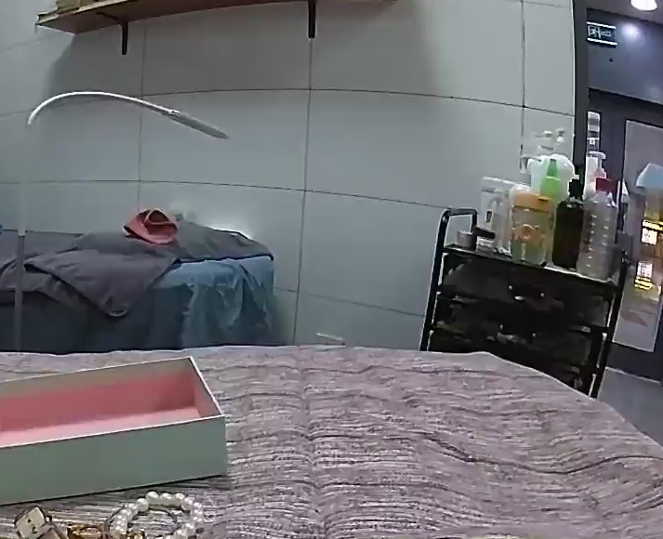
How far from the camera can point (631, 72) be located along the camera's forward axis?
3.161 meters

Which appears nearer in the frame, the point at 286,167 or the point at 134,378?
the point at 134,378

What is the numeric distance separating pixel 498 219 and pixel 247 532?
2.857 ft

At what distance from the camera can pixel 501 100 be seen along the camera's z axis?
141.7 centimetres

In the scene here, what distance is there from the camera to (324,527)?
13.55 inches

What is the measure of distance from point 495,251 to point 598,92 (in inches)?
113.19

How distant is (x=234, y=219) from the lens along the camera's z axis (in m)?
1.719

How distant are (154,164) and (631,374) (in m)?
3.211

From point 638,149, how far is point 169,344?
3.270 meters

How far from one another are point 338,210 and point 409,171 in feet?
0.760

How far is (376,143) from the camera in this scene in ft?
5.081

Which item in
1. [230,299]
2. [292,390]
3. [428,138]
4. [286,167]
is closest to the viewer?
[292,390]

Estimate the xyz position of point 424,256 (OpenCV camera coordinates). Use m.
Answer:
(0.253, -0.039, 1.540)

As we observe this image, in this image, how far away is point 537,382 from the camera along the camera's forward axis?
0.621 meters

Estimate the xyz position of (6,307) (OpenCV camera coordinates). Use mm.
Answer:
(-699, 63, 1098)

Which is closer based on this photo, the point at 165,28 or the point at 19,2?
the point at 165,28

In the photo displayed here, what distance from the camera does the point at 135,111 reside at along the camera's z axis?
5.882 ft

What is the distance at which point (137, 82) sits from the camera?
178.1 centimetres

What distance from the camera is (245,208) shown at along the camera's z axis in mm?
1702

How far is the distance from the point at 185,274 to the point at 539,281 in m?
0.693

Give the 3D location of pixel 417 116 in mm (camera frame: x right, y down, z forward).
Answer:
(243, -414, 1501)

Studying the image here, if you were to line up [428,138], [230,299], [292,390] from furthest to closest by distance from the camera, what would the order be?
[428,138]
[230,299]
[292,390]

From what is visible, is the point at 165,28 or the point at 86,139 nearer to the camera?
the point at 165,28
